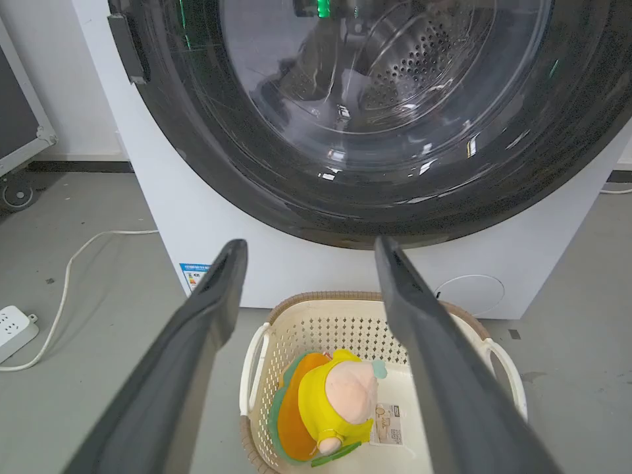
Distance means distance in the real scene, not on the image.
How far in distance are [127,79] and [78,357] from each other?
1.655ft

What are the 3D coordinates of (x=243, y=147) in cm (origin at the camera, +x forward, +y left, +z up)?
(36.1, 8.5, 10.1)

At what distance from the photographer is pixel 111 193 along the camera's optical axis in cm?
98.5

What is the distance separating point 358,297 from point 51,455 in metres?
0.499

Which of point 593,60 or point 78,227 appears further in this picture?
point 78,227

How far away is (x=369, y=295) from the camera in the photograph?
0.459m

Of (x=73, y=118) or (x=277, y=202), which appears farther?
(x=73, y=118)

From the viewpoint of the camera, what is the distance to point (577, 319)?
1.954ft

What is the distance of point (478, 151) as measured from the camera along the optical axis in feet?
1.144

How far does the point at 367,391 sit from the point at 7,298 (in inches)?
31.41

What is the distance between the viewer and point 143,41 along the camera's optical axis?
0.288 m

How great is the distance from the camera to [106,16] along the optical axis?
30.2cm

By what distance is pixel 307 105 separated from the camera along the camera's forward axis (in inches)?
15.19

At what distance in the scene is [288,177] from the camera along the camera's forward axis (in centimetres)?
38.0

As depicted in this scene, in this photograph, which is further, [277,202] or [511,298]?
[511,298]

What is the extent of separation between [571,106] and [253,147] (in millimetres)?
325

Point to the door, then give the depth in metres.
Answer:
(269, 171), 0.374 metres

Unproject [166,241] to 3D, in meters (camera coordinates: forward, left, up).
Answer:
(0.499, 0.237, -0.008)
